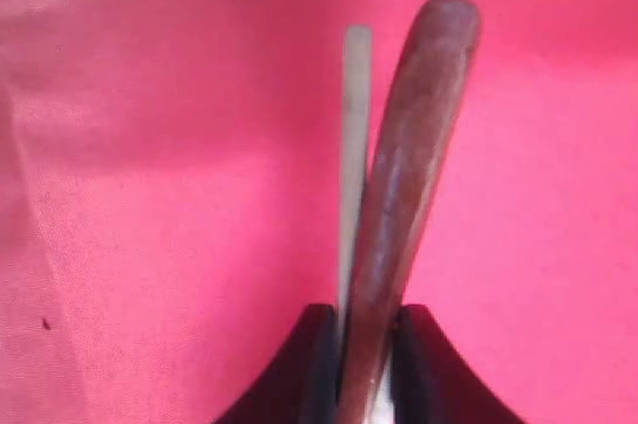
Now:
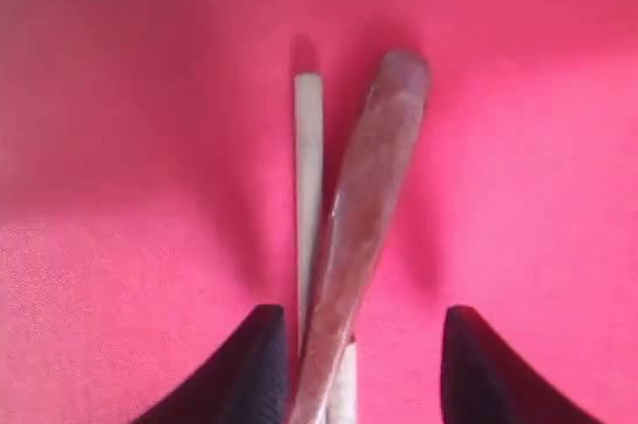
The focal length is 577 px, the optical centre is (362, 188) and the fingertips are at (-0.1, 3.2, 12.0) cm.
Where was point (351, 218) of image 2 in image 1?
[390, 179]
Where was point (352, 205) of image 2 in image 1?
[392, 169]
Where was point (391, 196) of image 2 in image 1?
[430, 156]
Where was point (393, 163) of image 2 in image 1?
[431, 120]
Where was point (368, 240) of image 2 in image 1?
[407, 205]
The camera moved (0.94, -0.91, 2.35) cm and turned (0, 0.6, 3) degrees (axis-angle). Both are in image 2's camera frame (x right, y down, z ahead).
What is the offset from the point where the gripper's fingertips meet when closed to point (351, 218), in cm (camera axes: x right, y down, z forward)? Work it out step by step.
In image 1: (390, 179)
Lens distortion: small
Corrected for the turn = (390, 179) rotated by (0, -0.6, -3) degrees = (383, 178)
Parallax in y = 178 - 218 = -40 px
Pixels from centre = 178 - 188 = -10 px
Depth = (focal length · move down - pixels from centre · move ahead) / parallax = (577 · (-0.91) - (-10) · 2.35) / (-40) = (-525.07 - (-23.5)) / (-40) = -501.57 / (-40) = 12.5 cm
Right of the camera = (x - centre x) · depth / focal length = (351 - 362) · 12.5 / 577 = -0.2 cm
Down from the camera = (y - centre y) · depth / focal length = (218 - 188) · 12.5 / 577 = 0.6 cm
Offset = (right, down, depth) - fingertips = (-0.2, 0.6, 12.5) - (-0.1, 3.2, 12.0) = (-0.1, -2.6, 0.5) cm
Between the fingers? no
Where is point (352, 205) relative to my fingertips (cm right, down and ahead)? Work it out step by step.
In image 1: (392, 169)
Lens distortion: small
Corrected for the turn = (392, 169) rotated by (0, -0.6, -3) degrees = (385, 168)
Parallax in y = 168 - 205 = -37 px
Pixels from centre = 168 - 188 = -20 px
Depth = (focal length · move down - pixels from centre · move ahead) / parallax = (577 · (-0.91) - (-20) · 2.35) / (-37) = (-525.07 - (-47)) / (-37) = -478.07 / (-37) = 12.9 cm
Right of the camera = (x - centre x) · depth / focal length = (352 - 362) · 12.9 / 577 = -0.2 cm
Down from the camera = (y - centre y) · depth / focal length = (205 - 188) · 12.9 / 577 = 0.4 cm
Offset = (right, down, depth) - fingertips = (-0.2, 0.4, 12.9) - (-0.1, 3.2, 12.0) = (-0.1, -2.8, 0.9) cm
Between the fingers? no
